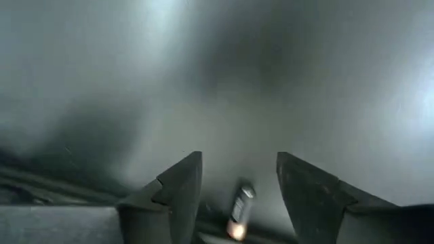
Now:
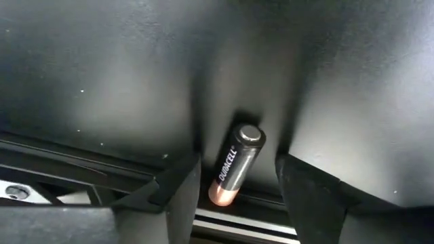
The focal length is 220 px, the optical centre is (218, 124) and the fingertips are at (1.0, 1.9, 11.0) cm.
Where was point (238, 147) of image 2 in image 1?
[243, 197]
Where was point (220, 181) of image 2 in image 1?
[234, 220]
